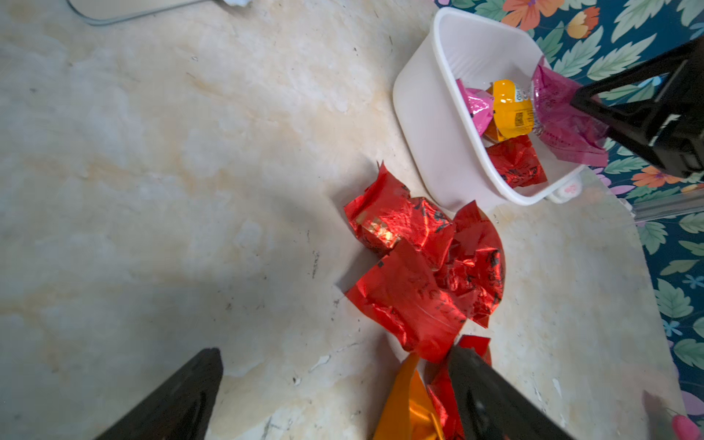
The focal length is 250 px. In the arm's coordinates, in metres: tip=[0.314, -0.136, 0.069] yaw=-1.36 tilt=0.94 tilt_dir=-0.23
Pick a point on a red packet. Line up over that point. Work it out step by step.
Red packet: pixel (514, 162)
Where the gripper would land: (292, 345)
Error right in the image ≈ 0.198 m
Error up in the image ≈ 0.148 m
Image right, in the arm's axes = (cos(yaw), sin(yaw)) = (cos(-1.36), sin(-1.36)) = (0.209, -0.978)
Image up, in the arm's axes = (-sin(yaw), cos(yaw)) = (0.978, 0.209)
Move = error right · image right + error up · image up = 0.198 · (0.209, -0.978) + 0.148 · (0.978, 0.209) = (0.186, -0.163) m
Goal = tip + move = (0.314, -0.136) + (0.186, -0.163) = (0.500, -0.299) m
Length of the move = √(0.186² + (-0.163)²) = 0.247 m
Lined up before the move (within 0.02 m)? 0.247 ≥ 0.02, so no
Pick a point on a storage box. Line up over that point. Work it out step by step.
Storage box: pixel (422, 125)
Where the gripper would land: (292, 345)
Error right in the image ≈ 0.094 m
Error up in the image ≈ 0.160 m
Image right, in the arm's axes = (cos(yaw), sin(yaw)) = (cos(-1.36), sin(-1.36)) = (0.209, -0.978)
Image up, in the arm's axes = (-sin(yaw), cos(yaw)) = (0.978, 0.209)
Move = error right · image right + error up · image up = 0.094 · (0.209, -0.978) + 0.160 · (0.978, 0.209) = (0.176, -0.058) m
Goal = tip + move = (0.314, -0.136) + (0.176, -0.058) = (0.490, -0.194) m
Length of the move = √(0.176² + (-0.058)²) = 0.185 m
Lined up before the move (within 0.02 m)? 0.185 ≥ 0.02, so no
